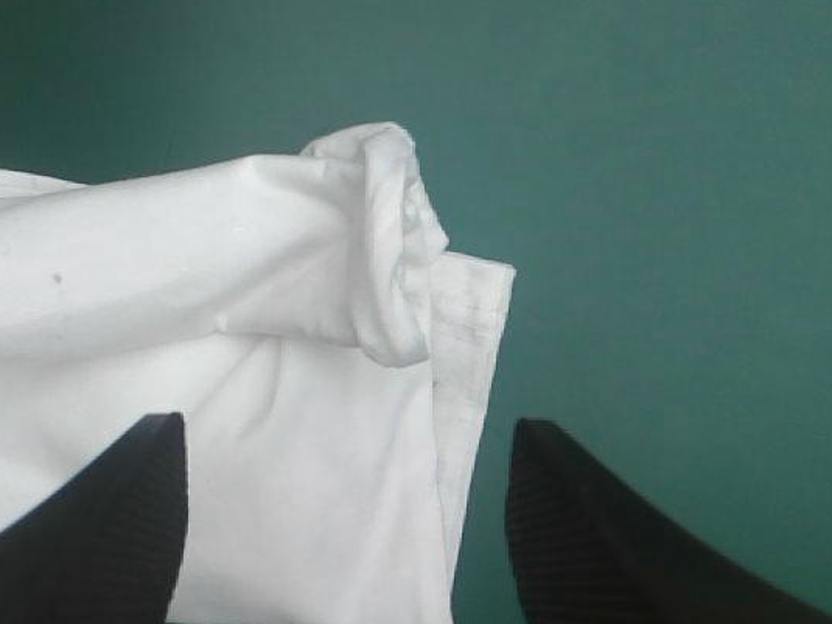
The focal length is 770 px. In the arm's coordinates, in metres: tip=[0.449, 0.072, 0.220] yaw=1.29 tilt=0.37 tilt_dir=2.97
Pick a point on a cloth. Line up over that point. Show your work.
Cloth: at (276, 297)
Where the gripper would land: (357, 373)
Gap right in the image ≈ -0.024 m
Gap up in the image ≈ 0.024 m
Image right, in the arm's axes = (cos(yaw), sin(yaw)) = (cos(1.29), sin(1.29)) = (0.277, 0.961)
Image up, in the arm's axes = (-sin(yaw), cos(yaw)) = (-0.961, 0.277)
Move = gap right × image right + gap up × image up = -0.024 × (0.277, 0.961) + 0.024 × (-0.961, 0.277) = (-0.030, -0.016) m
Target = tip + move = (0.449, 0.072) + (-0.030, -0.016) = (0.419, 0.056) m
Length of the move = √((-0.030)² + (-0.016)²) = 0.034 m
Lined up before moving (within 0.02 m)? 0.034 ≥ 0.02, so no
